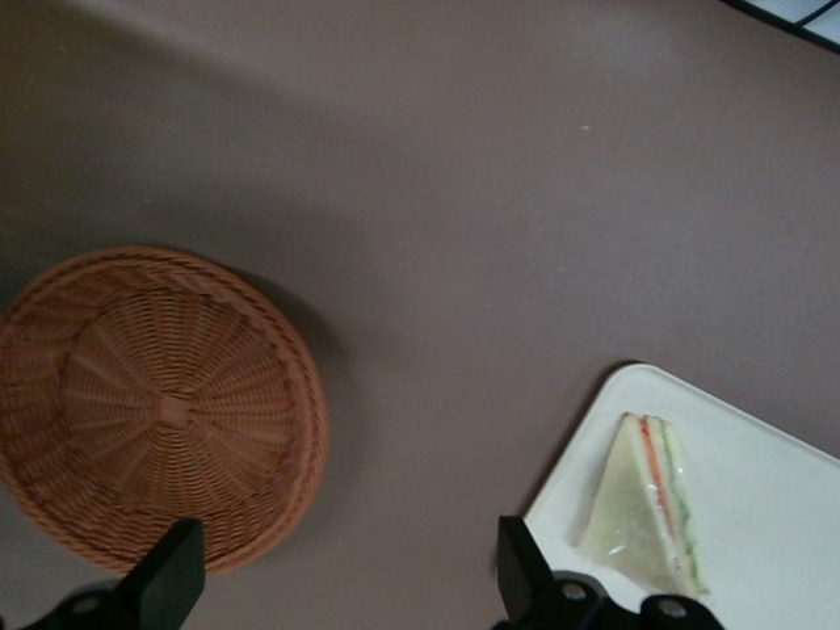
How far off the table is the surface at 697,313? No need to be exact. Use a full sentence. Relative to the table, the height of the surface at 697,313 is 0cm.
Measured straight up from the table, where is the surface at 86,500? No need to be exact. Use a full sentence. Relative to the table, the height of the surface at 86,500 is 3cm.
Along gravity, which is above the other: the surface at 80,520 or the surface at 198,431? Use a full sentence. The one that's higher is the surface at 80,520.
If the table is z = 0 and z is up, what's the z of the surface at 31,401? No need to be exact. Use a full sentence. Measured up from the table, the surface at 31,401 is at 3cm.
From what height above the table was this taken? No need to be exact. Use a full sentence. The lens's height over the table is 45cm.
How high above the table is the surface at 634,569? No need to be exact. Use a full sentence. Relative to the table, the height of the surface at 634,569 is 0cm.
